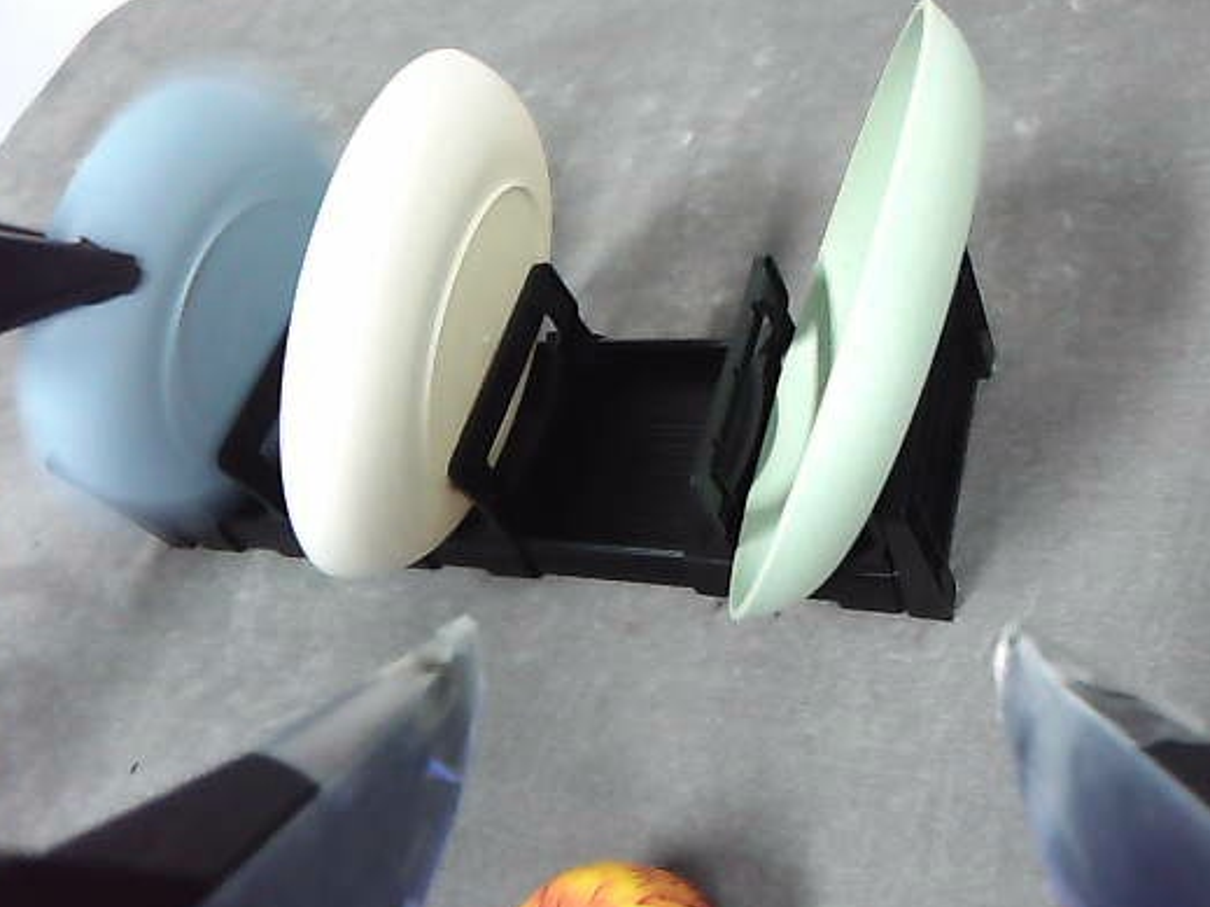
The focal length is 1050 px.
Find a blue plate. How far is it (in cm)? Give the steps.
Pixel: (203, 183)
Endpoints: (108, 502), (223, 77)
Apparent size = sqrt((223 - 108)^2 + (502 - 77)^2) = 440 px
Physical size: about 17.2 cm
Distance = focal length * physical size / apparent size = 1050 * 17.2 / 440 = 41.0 cm
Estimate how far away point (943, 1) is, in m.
0.554
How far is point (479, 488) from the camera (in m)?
0.404
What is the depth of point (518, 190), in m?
0.385
